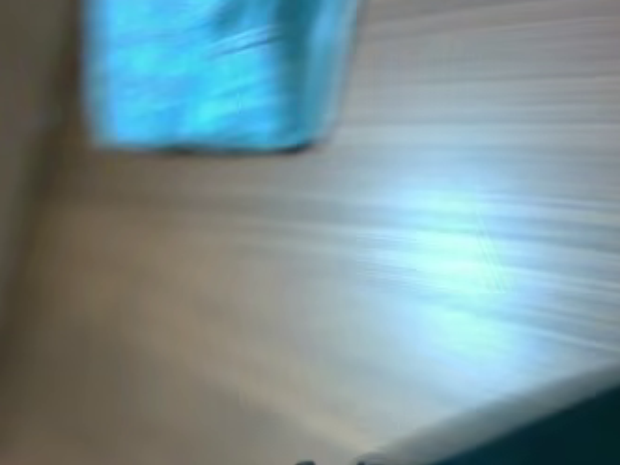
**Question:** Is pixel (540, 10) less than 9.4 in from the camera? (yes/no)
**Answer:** no

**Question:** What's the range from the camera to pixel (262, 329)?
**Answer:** It's about 16.9 in away.

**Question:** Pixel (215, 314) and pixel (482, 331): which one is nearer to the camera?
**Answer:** It's pixel (482, 331).

